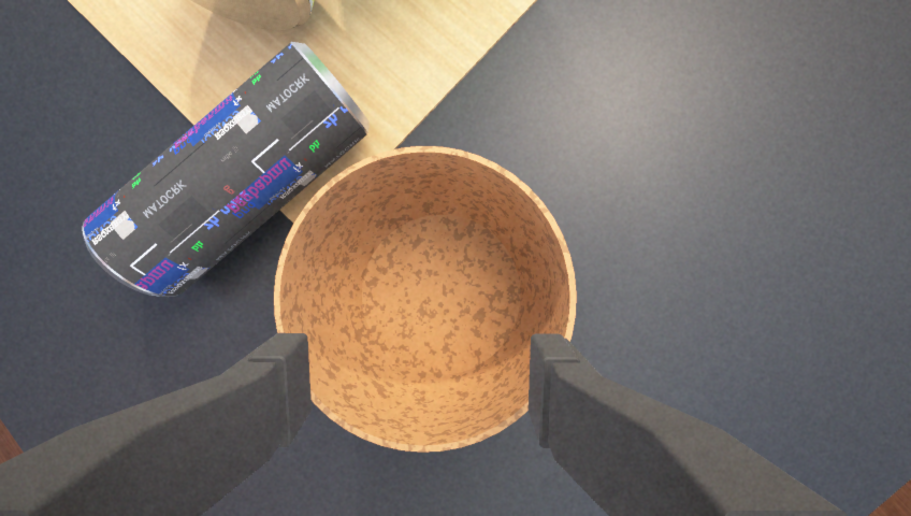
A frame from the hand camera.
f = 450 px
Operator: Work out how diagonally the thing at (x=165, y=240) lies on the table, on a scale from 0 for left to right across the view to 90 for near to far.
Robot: 40 deg
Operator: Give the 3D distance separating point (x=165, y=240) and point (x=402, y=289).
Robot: 0.110 m
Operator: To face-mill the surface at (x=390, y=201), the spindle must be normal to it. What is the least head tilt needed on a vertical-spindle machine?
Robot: 75 deg
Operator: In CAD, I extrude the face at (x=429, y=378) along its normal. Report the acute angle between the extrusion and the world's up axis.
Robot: 62 deg
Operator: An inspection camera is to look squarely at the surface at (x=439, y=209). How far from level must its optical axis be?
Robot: 27 deg
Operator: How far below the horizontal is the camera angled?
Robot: 84 deg
